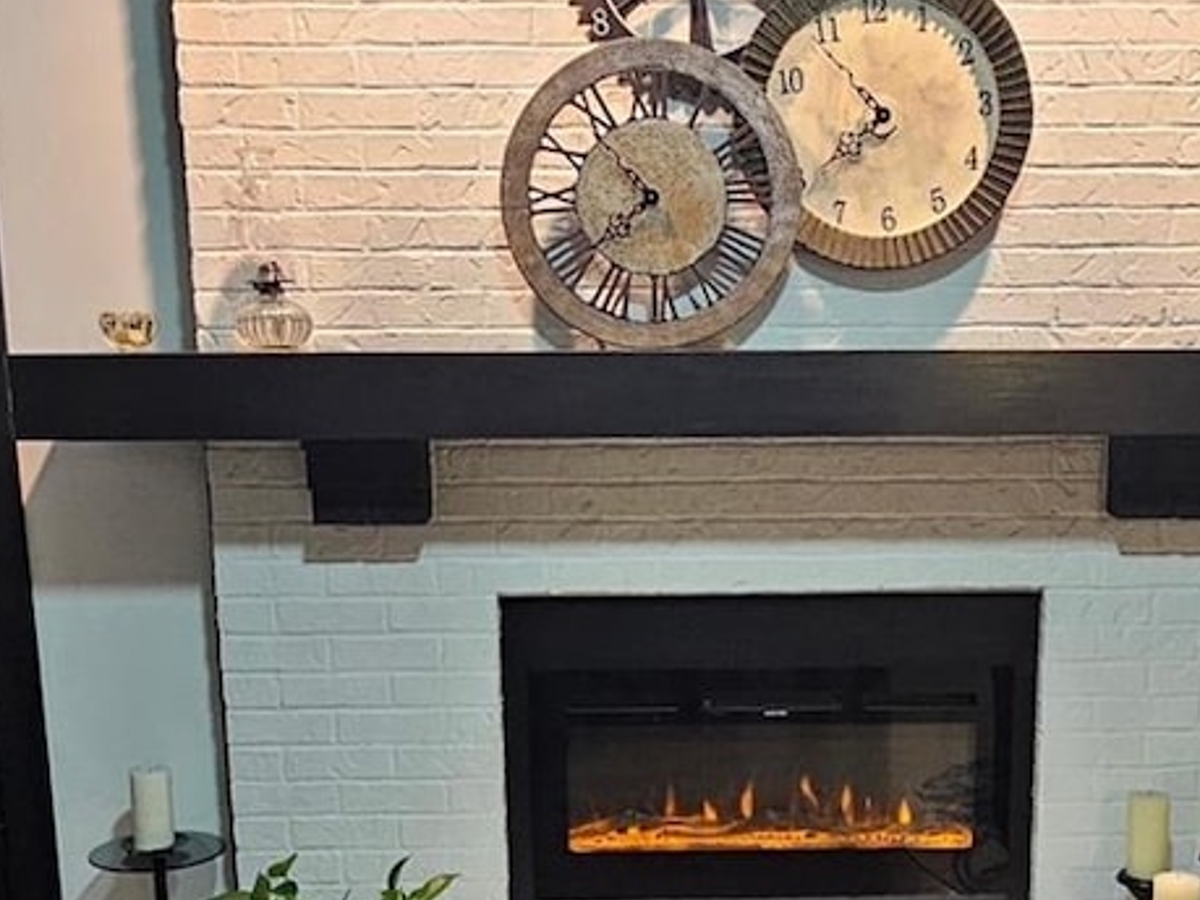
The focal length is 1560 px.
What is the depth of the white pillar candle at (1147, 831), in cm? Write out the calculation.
Edge pixels: (1150, 791), (1147, 881)
Actual size ≈ 15.9 cm
Size in the image = sqrt((1150 - 1147)^2 + (881 - 791)^2) = 90 px
Distance = focal length * actual size / size in the image = 1560 * 15.9 / 90 = 275.6 cm
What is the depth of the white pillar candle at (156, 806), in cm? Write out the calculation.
Edge pixels: (150, 768), (155, 853)
Actual size ≈ 14.8 cm
Size in the image = sqrt((155 - 150)^2 + (853 - 768)^2) = 85 px
Distance = focal length * actual size / size in the image = 1560 * 14.8 / 85 = 271.6 cm
